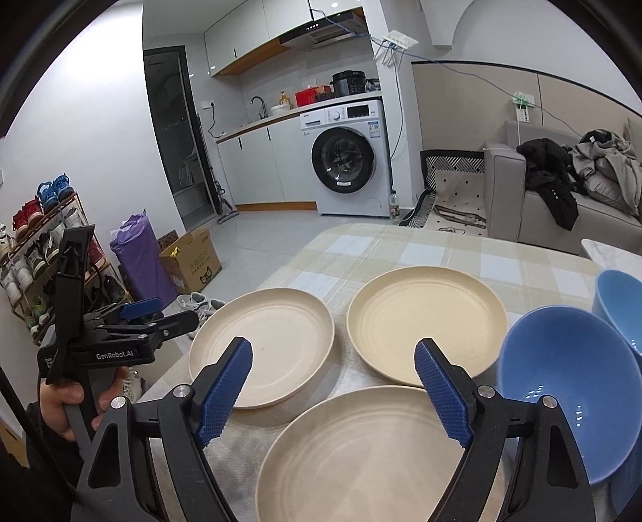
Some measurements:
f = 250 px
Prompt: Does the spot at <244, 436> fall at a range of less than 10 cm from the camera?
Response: nope

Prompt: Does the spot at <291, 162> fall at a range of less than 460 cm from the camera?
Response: yep

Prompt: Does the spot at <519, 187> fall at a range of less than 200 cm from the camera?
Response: yep

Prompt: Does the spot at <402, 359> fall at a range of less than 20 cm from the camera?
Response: nope

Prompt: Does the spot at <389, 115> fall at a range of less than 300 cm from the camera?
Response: yep

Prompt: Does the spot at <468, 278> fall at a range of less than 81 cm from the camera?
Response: yep

